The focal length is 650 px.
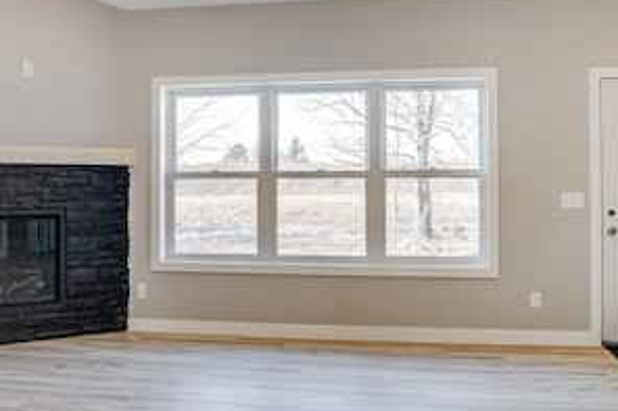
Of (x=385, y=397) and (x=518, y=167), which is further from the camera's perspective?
(x=518, y=167)

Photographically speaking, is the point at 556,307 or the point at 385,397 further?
the point at 556,307

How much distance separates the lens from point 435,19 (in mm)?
4892

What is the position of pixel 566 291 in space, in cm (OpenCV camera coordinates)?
(190, 63, 477)

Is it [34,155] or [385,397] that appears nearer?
[385,397]

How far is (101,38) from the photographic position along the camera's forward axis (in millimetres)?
5342

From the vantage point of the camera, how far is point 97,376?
4.11 metres

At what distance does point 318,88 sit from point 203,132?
103 centimetres

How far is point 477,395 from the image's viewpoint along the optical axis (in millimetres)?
3651

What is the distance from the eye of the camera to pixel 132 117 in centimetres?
544

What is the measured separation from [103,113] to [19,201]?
3.13ft

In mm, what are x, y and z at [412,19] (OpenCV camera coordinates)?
(793, -1425, 4922)

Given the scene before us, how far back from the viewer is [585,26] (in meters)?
4.70

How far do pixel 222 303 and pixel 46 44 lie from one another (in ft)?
7.96

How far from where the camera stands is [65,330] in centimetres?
518

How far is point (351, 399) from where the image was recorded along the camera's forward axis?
11.8ft

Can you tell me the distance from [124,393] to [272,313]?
1.64 metres

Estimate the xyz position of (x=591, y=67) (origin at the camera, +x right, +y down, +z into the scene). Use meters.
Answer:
(2.09, -1.02, 4.70)

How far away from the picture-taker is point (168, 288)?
5376 mm

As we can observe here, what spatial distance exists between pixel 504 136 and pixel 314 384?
2314mm

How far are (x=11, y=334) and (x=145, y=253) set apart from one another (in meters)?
1.13
